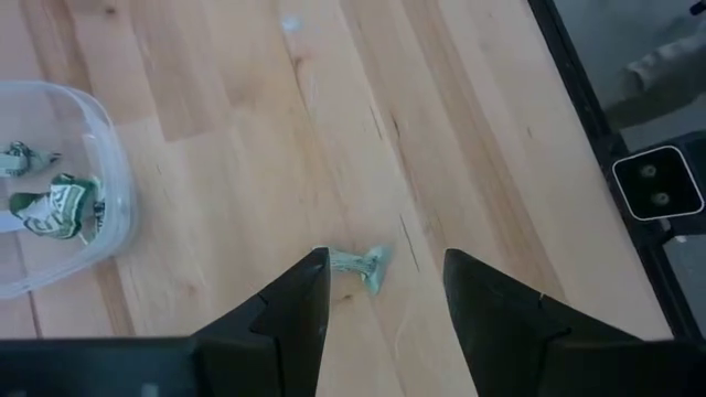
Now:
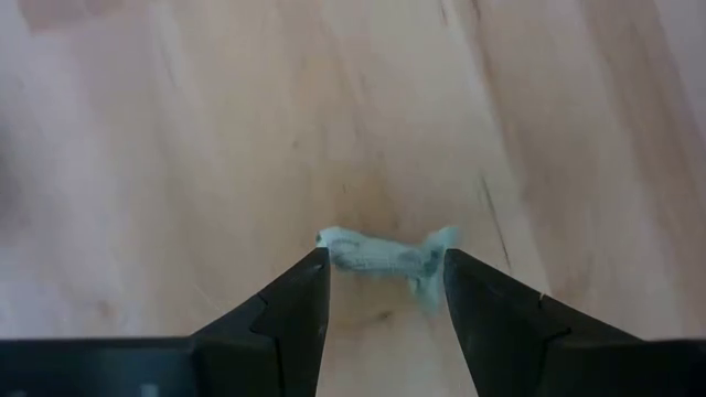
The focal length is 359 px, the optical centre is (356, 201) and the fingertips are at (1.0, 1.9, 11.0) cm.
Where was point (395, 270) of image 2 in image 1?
[353, 268]
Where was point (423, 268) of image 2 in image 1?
[367, 267]
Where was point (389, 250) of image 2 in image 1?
[350, 258]
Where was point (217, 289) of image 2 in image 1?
[254, 280]
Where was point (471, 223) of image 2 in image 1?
[395, 243]
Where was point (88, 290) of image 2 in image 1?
[184, 279]
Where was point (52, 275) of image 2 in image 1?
[165, 269]
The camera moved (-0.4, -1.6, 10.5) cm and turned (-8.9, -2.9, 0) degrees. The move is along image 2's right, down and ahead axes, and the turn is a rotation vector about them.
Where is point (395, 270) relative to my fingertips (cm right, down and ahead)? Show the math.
Same point in image 1: (353, 268)
Lens distortion: small
Corrected for the turn = (353, 268) rotated by (8.9, 2.9, 0) degrees = (371, 211)
Parallax in y = 211 − 270 = -59 px
Pixels from centre = 211 − 201 = 10 px
Depth = (focal length × move down − pixels from centre × move ahead) / parallax = (359 × (-1.6) − 10 × 10.5) / (-59) = (-574.4 − 105) / (-59) = -679.4 / (-59) = 11.5 cm
Right of the camera = (x − centre x) × depth / focal length = (395 − 356) × 11.5 / 359 = 1.2 cm
Down from the camera = (y − centre y) × depth / focal length = (270 − 201) × 11.5 / 359 = 2.2 cm
From the fingertips = (right, down, depth) − fingertips = (1.2, 2.2, 11.5) − (1.0, 1.9, 11.0) = (0.2, 0.3, 0.5) cm
Between the fingers? yes
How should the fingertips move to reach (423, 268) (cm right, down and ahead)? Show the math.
Same point in image 1: (367, 267)
Lens distortion: small
Corrected for the turn = (367, 267) rotated by (8.9, 2.9, 0) degrees = (385, 211)
Parallax in y = 211 − 268 = -57 px
Pixels from centre = 211 − 201 = 10 px
Depth = (focal length × move down − pixels from centre × move ahead) / parallax = (359 × (-1.6) − 10 × 10.5) / (-57) = (-574.4 − 105) / (-57) = -679.4 / (-57) = 11.9 cm
Right of the camera = (x − centre x) × depth / focal length = (423 − 356) × 11.9 / 359 = 2.2 cm
Down from the camera = (y − centre y) × depth / focal length = (268 − 201) × 11.9 / 359 = 2.2 cm
From the fingertips = (right, down, depth) − fingertips = (2.2, 2.2, 11.9) − (1.0, 1.9, 11.0) = (1.2, 0.3, 0.9) cm
Between the fingers? maybe
